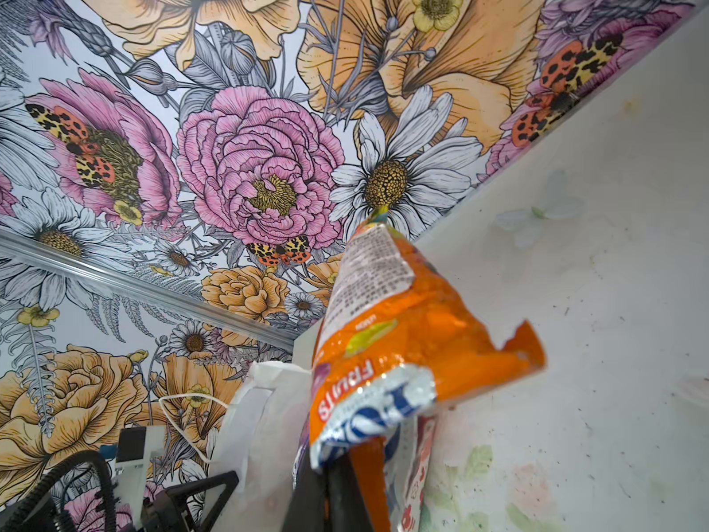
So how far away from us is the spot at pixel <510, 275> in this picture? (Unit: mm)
454 mm
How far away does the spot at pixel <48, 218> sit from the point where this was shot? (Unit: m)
0.633 m
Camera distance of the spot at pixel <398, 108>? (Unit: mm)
492 mm
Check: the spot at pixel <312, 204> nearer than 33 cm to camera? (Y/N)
N
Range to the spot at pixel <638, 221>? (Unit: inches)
14.2 in
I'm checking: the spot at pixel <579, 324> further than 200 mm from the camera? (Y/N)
Y
